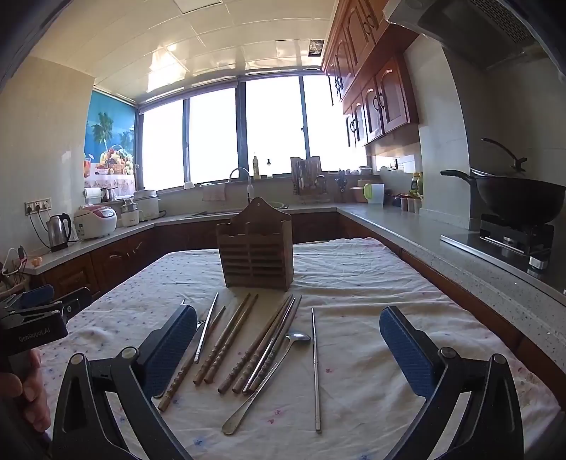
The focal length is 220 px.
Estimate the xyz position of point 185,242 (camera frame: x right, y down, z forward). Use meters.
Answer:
(-0.791, -0.006, 1.558)

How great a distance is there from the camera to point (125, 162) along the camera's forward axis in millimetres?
1841

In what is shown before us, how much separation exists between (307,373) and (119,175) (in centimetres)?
254.7

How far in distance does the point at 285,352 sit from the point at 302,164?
1706mm

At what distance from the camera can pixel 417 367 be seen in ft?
0.204

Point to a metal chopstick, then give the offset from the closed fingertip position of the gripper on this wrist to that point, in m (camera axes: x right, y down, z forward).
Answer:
(315, 368), offset (0.031, 0.109, 0.092)

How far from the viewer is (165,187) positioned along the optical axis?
2.183 meters

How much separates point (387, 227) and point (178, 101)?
8.567ft

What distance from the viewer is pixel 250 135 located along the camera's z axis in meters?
2.062

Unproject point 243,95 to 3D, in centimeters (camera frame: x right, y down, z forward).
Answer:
(-48.2, -160.8, 194.0)

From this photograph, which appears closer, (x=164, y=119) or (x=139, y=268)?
(x=139, y=268)

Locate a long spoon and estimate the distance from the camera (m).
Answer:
[268,375], 0.215 m

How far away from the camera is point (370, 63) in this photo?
33.84 inches

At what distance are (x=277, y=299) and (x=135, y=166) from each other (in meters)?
2.631

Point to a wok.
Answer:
[516, 197]

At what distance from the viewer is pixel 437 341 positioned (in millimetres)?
216

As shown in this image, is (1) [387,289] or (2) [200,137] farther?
(2) [200,137]

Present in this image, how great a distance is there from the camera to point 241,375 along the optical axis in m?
0.210

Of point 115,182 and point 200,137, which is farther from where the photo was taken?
point 200,137

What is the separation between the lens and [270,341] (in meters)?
0.276
